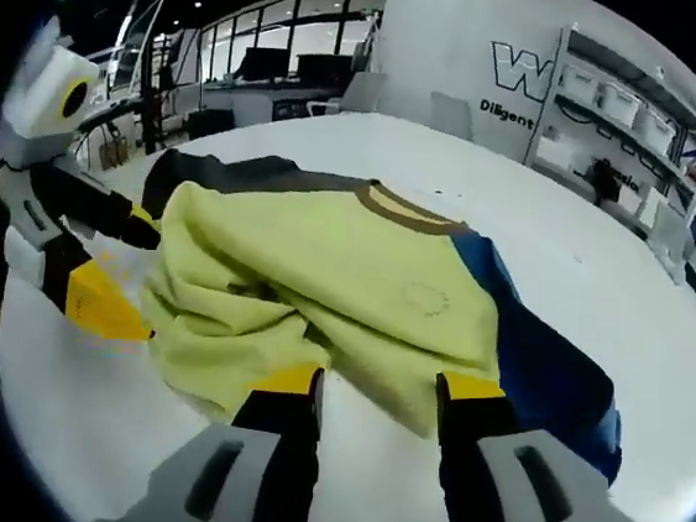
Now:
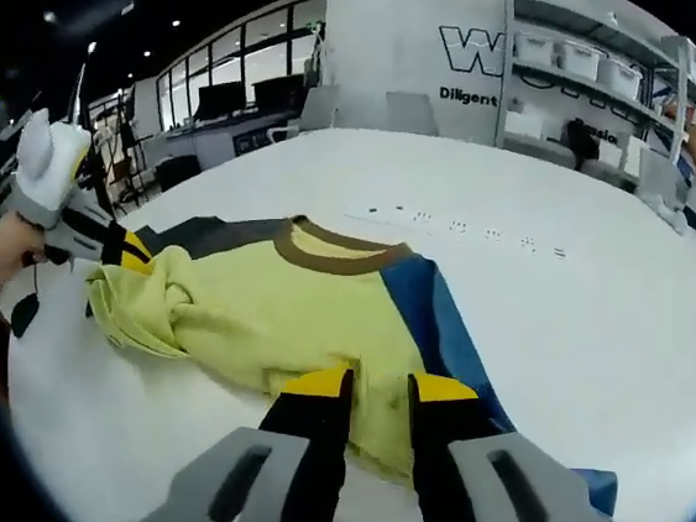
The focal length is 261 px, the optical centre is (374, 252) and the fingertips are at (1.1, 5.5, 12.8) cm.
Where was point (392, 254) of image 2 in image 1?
[457, 226]
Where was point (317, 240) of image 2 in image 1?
[392, 202]
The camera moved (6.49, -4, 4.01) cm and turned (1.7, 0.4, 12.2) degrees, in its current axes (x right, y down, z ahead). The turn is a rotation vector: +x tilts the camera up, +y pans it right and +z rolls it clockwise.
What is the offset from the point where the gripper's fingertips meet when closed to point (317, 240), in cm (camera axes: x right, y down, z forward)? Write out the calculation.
Same point in image 1: (392, 202)
Lens distortion: small
Corrected for the turn = (392, 202) rotated by (-1.7, -0.4, -12.2) degrees = (380, 207)
Disparity in x = 380 - 317 = 63 px
Pixels from centre = 380 - 374 = 6 px
Depth = (focal length * move right - pixels from centre * move ahead) / disparity = (261 * 6.49 - 6 * 4.01) / 63 = (1693.89 - 24.06) / 63 = 1669.83 / 63 = 26.5 cm
Right of the camera = (x - centre x) * depth / focal length = (317 - 374) * 26.5 / 261 = -5.8 cm
Down from the camera = (y - centre y) * depth / focal length = (240 - 252) * 26.5 / 261 = -1.2 cm
Offset = (right, down, depth) - fingertips = (-5.8, -1.2, 26.5) - (1.1, 5.5, 12.8) = (-6.9, -6.7, 13.7) cm
Between the fingers? no
